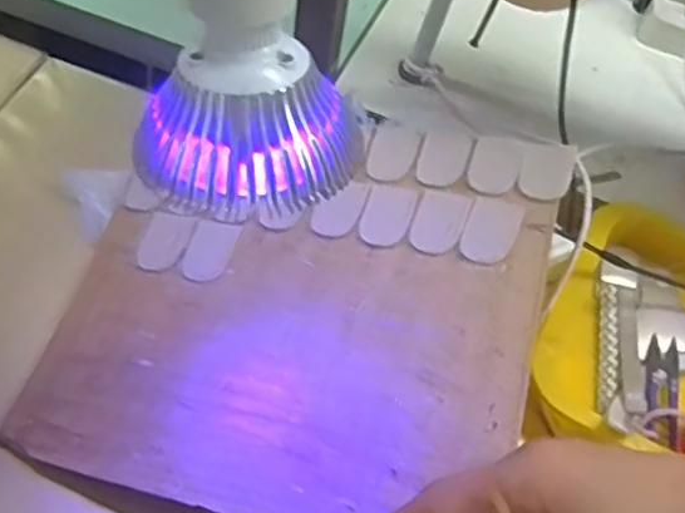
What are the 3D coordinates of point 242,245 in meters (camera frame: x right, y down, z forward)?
(-0.068, -0.008, 0.505)

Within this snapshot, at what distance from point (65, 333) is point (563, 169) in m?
0.343

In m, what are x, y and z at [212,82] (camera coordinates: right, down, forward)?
(-0.046, -0.062, 0.261)

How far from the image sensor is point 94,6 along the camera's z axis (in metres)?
0.745

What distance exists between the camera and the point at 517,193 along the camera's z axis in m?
0.490

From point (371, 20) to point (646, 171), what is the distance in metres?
0.269

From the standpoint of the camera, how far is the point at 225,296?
19.20 inches

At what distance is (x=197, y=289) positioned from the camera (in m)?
0.495

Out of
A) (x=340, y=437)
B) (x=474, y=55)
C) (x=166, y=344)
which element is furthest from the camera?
(x=474, y=55)

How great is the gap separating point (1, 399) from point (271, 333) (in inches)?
6.92

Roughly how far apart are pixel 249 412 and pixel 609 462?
0.809 ft

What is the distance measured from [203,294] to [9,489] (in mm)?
166

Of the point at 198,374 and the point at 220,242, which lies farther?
the point at 220,242

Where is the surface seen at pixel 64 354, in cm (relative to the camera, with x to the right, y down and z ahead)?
(-18.1, 6.4, 47.6)

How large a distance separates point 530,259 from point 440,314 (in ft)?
0.213

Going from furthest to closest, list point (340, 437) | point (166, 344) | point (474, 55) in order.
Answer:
1. point (474, 55)
2. point (166, 344)
3. point (340, 437)

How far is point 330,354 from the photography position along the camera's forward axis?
0.453m

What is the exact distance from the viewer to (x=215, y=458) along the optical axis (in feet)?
1.401

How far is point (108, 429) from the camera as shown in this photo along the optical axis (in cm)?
44.2

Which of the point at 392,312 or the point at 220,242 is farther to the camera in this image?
the point at 220,242

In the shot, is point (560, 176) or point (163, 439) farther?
point (560, 176)

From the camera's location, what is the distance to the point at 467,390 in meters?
0.426

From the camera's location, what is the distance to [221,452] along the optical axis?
429mm
